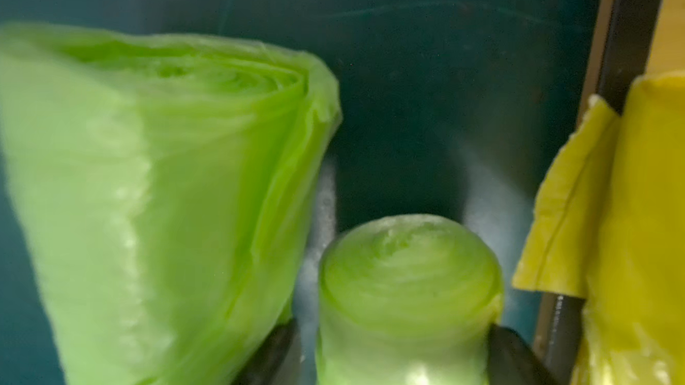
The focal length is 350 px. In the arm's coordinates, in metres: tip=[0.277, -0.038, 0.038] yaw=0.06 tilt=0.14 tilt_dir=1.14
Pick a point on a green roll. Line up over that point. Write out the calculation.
Green roll: pixel (410, 282)
Where the gripper would land: (395, 347)
Gap right in the image ≈ 0.004 m
Gap up in the image ≈ 0.021 m
Image right, in the arm's axes = (cos(yaw), sin(yaw)) = (cos(0.06), sin(0.06)) = (0.998, 0.060)
Image up, in the arm's axes = (-sin(yaw), cos(yaw)) = (-0.060, 0.998)
Move = gap right × image right + gap up × image up = 0.004 × (0.998, 0.060) + 0.021 × (-0.060, 0.998) = (0.003, 0.021) m
Target = tip + move = (0.277, -0.038) + (0.003, 0.021) = (0.280, -0.017) m
Length of the move = √(0.003² + 0.021²) = 0.021 m
Lined up already (within 0.02 m)? 0.021 ≥ 0.02, so no
